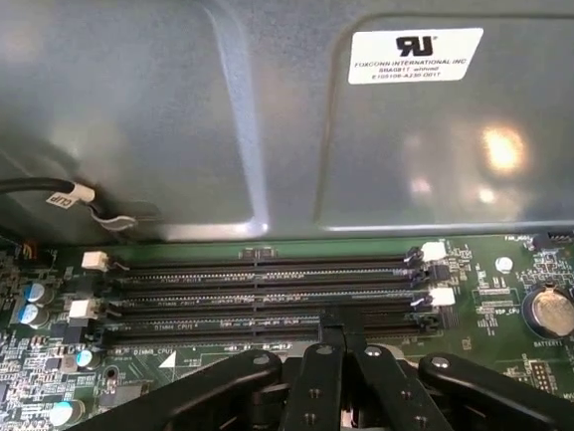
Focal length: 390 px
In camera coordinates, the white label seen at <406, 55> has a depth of 9cm.
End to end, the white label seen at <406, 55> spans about 3cm.
